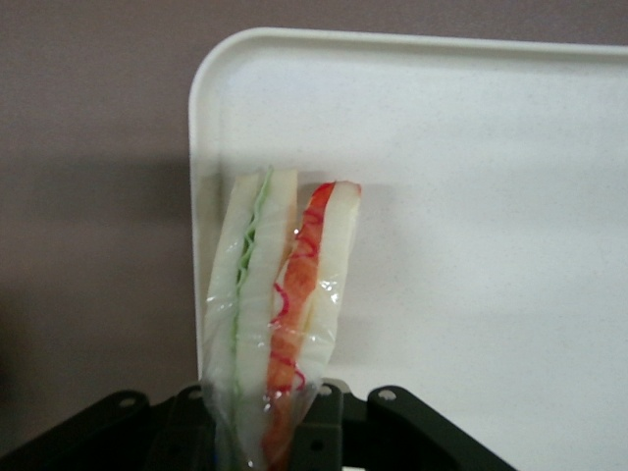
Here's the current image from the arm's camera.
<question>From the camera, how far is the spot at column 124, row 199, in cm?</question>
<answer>19.2 cm</answer>
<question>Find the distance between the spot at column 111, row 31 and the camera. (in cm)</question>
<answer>17.2 cm</answer>
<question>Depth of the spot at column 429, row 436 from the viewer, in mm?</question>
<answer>96 mm</answer>
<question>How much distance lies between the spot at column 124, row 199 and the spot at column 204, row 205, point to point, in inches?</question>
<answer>1.8 in</answer>
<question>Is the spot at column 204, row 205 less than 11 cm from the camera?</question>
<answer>no</answer>
